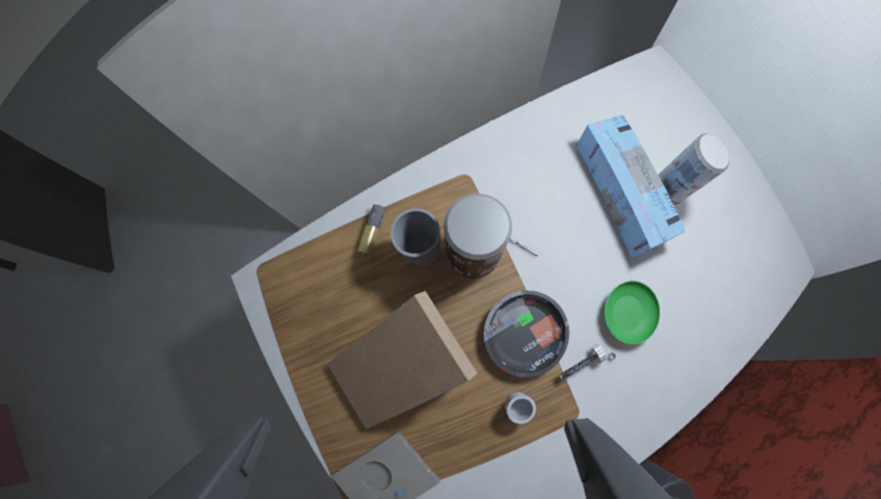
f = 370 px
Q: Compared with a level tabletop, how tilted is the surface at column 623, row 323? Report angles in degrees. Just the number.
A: 2
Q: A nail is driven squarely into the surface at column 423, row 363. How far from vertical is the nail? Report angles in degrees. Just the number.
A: 35
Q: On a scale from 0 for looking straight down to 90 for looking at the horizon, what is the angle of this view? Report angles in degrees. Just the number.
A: 14
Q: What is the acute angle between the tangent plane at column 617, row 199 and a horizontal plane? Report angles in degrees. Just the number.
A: 90
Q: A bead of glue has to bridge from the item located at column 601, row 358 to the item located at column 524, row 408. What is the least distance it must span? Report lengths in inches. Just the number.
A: 1.7
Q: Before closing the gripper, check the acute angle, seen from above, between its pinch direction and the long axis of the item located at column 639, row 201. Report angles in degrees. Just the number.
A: 71
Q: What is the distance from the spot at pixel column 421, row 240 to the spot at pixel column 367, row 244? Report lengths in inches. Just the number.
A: 2.7
